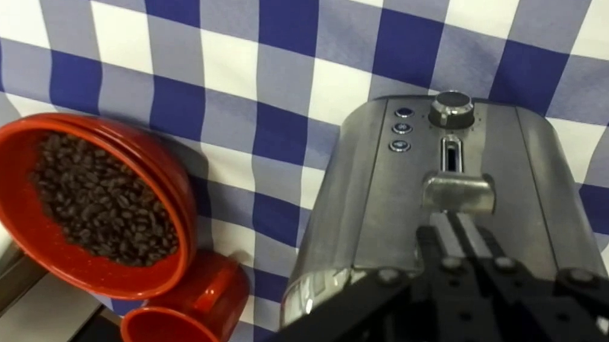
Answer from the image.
**Is the round knob small enough across to fit a 1 centimetre opening?**
no

**Tell me the distance from the viewpoint to the round knob. [centimeters]**
24.9 centimetres

